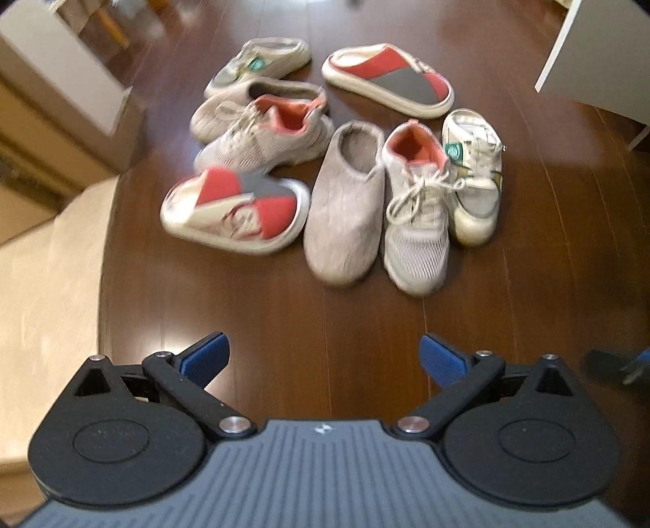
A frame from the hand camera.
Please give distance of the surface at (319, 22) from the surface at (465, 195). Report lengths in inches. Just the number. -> 25.8
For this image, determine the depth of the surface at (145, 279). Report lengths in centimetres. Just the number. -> 51.2
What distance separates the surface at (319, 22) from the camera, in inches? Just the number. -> 24.9
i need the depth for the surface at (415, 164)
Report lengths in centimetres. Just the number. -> 38.6
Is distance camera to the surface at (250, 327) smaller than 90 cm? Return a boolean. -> true
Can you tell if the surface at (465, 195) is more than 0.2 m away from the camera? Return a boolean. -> true
